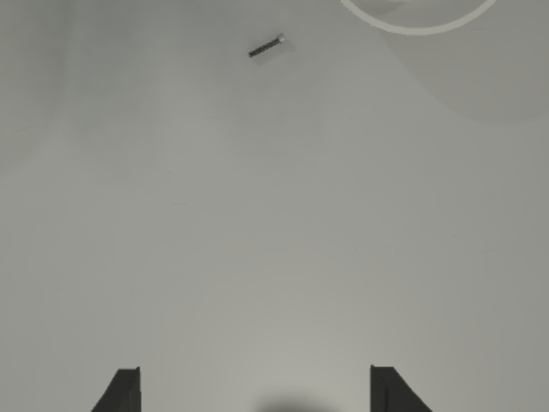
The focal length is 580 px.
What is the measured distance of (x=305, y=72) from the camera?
29.3cm

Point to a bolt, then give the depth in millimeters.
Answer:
(268, 46), 287 millimeters

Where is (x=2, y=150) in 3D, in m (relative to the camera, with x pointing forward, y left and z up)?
(0.285, 0.140, 0.028)

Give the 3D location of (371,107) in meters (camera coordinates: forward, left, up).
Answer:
(0.297, -0.048, 0.050)

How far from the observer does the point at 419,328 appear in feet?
1.011

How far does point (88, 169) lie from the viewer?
28.9 cm

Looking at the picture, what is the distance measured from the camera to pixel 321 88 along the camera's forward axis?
29.4 centimetres

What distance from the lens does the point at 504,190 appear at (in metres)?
0.305

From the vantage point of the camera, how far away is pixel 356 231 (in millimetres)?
302

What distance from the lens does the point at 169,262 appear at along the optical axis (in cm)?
29.6

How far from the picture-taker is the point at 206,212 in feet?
0.969
